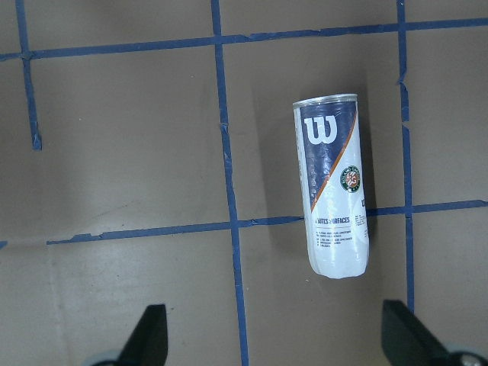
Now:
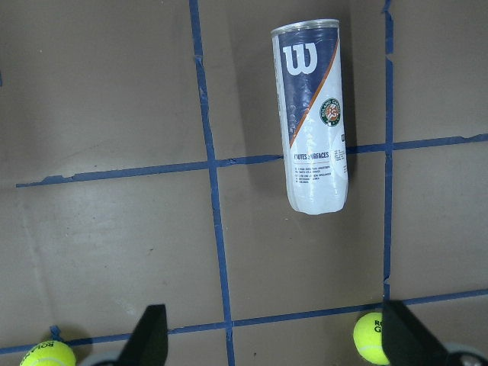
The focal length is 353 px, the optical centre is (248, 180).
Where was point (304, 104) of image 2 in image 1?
[325, 171]
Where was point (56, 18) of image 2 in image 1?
[96, 90]
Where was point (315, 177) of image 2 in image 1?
[336, 241]
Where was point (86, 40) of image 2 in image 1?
[122, 110]
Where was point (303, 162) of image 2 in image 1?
[324, 227]
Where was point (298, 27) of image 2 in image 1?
[318, 101]
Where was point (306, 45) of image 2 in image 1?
[326, 117]
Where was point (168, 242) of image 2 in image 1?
[188, 302]
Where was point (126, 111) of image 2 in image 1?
[155, 174]
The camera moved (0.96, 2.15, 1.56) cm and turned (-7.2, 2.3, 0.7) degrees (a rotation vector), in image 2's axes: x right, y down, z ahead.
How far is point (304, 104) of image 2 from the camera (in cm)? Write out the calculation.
Match in image 1: (325, 171)
Lens distortion: small
Without the rotation = (325, 171) rotated by (7.2, -2.3, -0.7) degrees = (311, 126)
Shift in y = 126 - 104 = 22 px
Pixels from centre = 126 - 180 = -54 px
Depth = (focal length * move down - pixels from centre * move ahead) / shift = (353 * 2.15 - (-54) * 1.56) / 22 = (758.95 - (-84.24)) / 22 = 843.19 / 22 = 38.3 cm
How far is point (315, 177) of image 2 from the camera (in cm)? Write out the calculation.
Match in image 1: (336, 241)
Lens distortion: small
Without the rotation = (336, 241) rotated by (7.2, -2.3, -0.7) degrees = (320, 195)
Shift in y = 195 - 177 = 18 px
Pixels from centre = 195 - 180 = 15 px
Depth = (focal length * move down - pixels from centre * move ahead) / shift = (353 * 2.15 - 15 * 1.56) / 18 = (758.95 - 23.4) / 18 = 735.55 / 18 = 40.9 cm
